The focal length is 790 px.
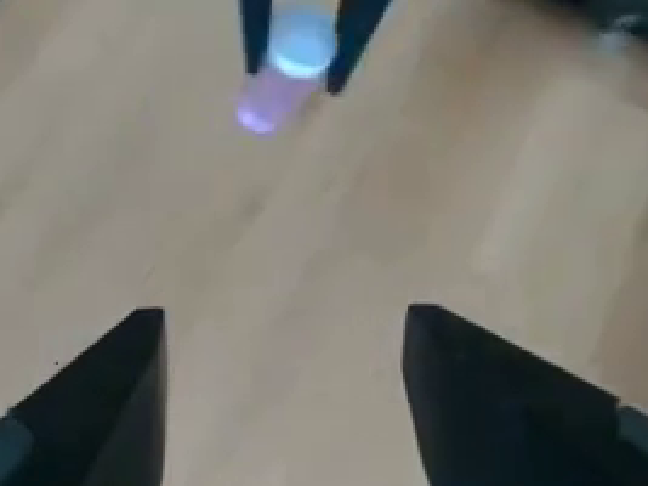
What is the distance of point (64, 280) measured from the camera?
18.59 inches

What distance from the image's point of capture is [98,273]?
0.479 metres

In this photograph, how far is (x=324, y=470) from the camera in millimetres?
476

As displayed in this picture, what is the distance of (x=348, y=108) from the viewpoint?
56.5 cm

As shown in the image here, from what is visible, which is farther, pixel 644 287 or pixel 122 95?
pixel 644 287

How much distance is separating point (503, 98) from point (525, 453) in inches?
21.65

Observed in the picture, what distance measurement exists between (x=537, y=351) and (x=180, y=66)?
307 millimetres

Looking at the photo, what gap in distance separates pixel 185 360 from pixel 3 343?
4.33 inches

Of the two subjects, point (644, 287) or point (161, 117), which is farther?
point (644, 287)

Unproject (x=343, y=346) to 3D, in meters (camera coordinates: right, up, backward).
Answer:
(0.010, -0.064, -0.505)

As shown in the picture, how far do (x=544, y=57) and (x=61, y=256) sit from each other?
392mm

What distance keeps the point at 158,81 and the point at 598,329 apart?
1.118 ft

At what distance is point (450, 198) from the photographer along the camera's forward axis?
1.840ft

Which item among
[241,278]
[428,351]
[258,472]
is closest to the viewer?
[428,351]

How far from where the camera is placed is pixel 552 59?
24.63 inches

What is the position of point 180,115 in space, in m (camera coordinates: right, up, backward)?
(-0.100, 0.088, -0.530)

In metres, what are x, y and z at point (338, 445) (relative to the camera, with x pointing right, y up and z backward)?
(0.006, -0.121, -0.483)

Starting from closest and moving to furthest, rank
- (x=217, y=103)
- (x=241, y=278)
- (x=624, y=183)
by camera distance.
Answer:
(x=241, y=278) → (x=217, y=103) → (x=624, y=183)

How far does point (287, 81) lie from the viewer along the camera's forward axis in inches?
11.29

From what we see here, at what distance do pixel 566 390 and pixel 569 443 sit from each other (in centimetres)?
1.3

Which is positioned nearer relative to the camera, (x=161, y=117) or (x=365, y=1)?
(x=365, y=1)

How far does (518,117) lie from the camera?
599 millimetres

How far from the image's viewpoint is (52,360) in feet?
1.492
